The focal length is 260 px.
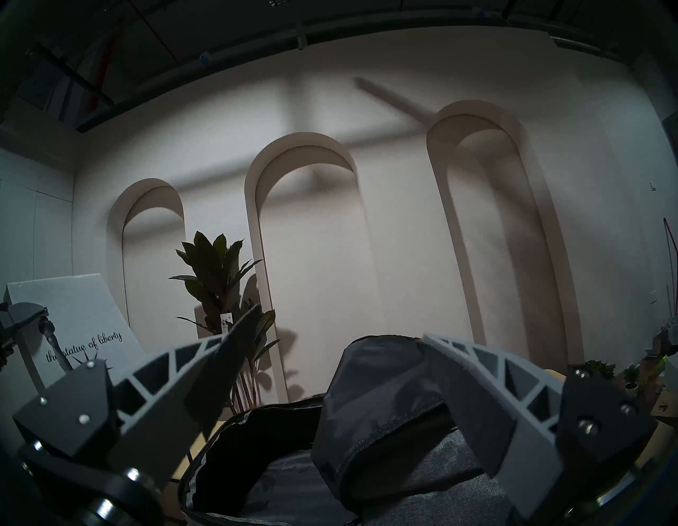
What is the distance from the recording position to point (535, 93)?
1642 mm

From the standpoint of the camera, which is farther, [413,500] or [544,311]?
[544,311]

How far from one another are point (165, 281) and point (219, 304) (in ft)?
2.53

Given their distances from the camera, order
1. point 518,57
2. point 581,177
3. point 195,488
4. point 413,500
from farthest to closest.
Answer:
point 518,57
point 581,177
point 195,488
point 413,500

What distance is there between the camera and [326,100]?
1.79m

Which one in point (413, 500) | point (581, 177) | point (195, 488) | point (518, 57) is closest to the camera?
point (413, 500)

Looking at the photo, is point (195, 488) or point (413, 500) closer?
point (413, 500)

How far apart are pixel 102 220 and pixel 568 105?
390.8cm

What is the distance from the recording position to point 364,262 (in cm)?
182.8

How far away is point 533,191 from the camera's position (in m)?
1.73

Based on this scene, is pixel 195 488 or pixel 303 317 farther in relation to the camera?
pixel 303 317

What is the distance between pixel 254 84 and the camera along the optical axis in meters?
1.86

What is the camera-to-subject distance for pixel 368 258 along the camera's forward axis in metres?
1.83

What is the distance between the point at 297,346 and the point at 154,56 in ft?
14.55

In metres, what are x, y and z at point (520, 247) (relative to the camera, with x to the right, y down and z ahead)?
(1.324, -0.113, 1.727)

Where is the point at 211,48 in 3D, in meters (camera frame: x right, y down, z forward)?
(-1.743, -3.015, 3.073)

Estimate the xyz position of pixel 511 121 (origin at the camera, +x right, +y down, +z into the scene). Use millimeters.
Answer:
(1304, -1050, 1689)

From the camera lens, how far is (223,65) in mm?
1924

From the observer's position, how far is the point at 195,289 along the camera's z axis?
57.23 inches

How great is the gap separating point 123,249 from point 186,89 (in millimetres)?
1473

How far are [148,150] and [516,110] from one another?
2.88 meters

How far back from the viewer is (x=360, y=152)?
1.72 m

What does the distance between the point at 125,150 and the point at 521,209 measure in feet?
10.61
